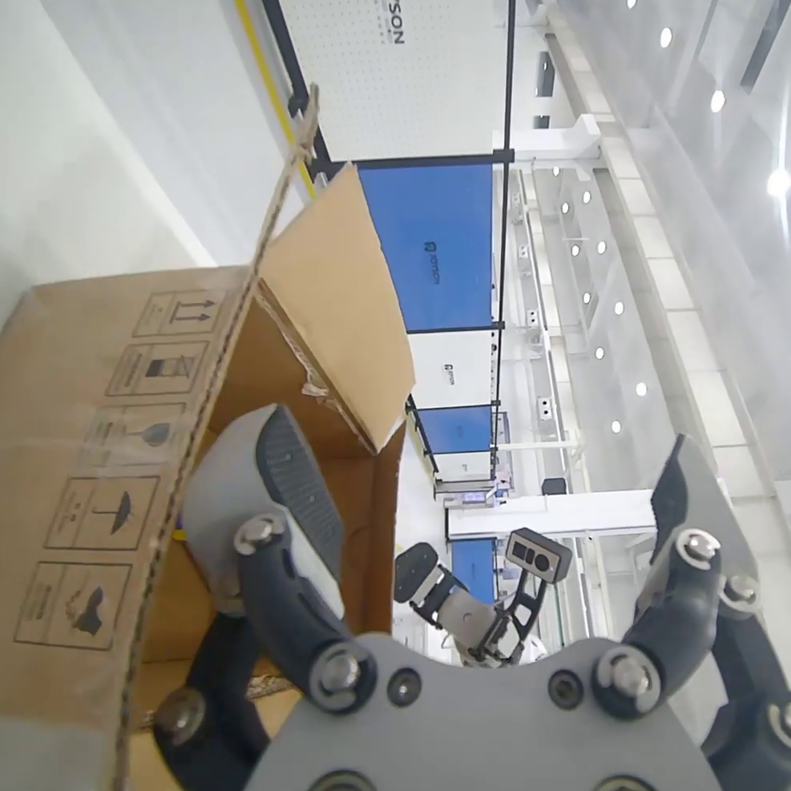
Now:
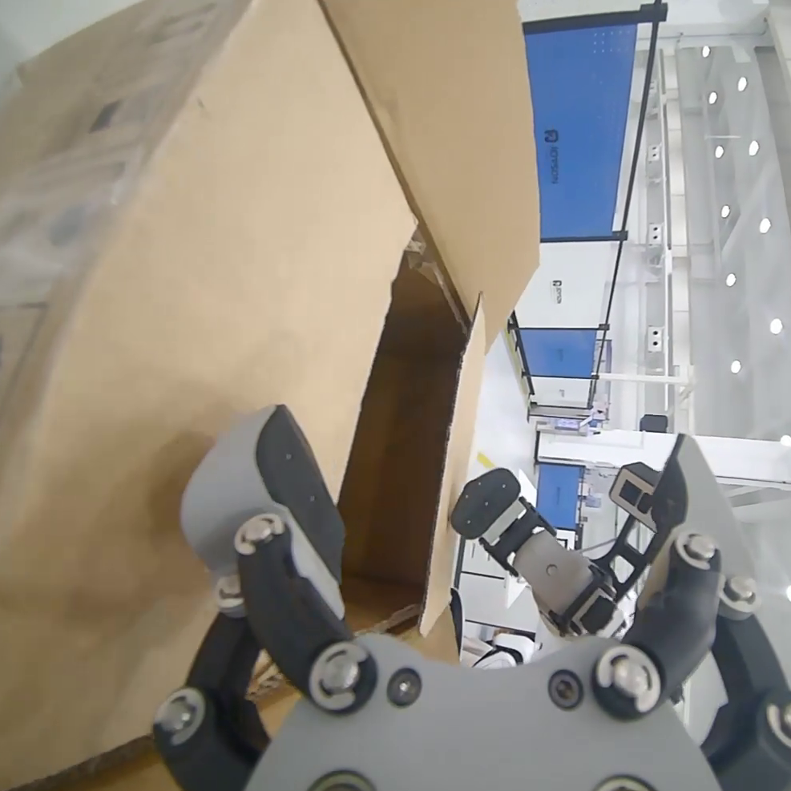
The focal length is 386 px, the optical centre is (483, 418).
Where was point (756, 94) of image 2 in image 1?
[598, 205]
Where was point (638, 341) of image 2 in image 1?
[530, 412]
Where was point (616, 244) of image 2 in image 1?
[496, 331]
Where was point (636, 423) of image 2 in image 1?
[539, 488]
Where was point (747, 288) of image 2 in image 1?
[613, 360]
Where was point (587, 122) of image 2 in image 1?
[460, 236]
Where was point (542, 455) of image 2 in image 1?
[453, 532]
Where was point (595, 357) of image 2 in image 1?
[492, 430]
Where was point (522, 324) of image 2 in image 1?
[419, 405]
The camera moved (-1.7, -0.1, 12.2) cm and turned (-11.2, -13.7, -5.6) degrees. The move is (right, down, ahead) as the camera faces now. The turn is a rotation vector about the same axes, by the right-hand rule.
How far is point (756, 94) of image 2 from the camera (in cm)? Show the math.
Match in image 1: (598, 205)
Lens distortion: too large to triangulate
Depth by eye ~ 498.3 cm
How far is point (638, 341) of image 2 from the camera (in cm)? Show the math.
Match in image 1: (530, 412)
Lens distortion: small
Corrected for the turn = (530, 412) rotated by (11.2, 13.7, 5.6) degrees = (635, 342)
Disparity in x = 635 - 638 = -3 px, too small to triangulate
Depth by eye ~ 601.2 cm
